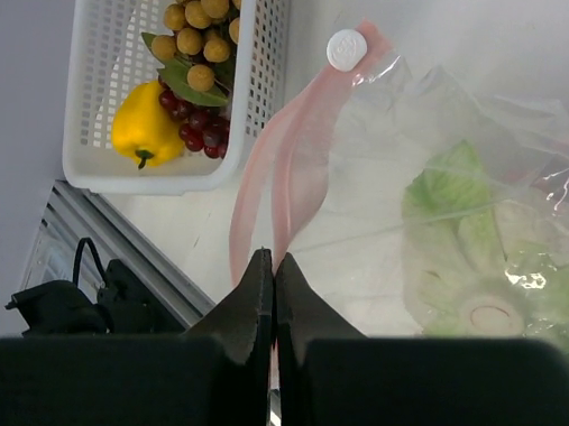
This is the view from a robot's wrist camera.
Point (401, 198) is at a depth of 362 mm.
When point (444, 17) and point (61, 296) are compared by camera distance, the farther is point (61, 296).
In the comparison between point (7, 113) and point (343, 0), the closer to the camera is point (343, 0).
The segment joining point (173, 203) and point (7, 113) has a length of 287 mm.
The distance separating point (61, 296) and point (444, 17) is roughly 442 mm.
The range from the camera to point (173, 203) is 525 mm.
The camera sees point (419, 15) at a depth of 360 mm.
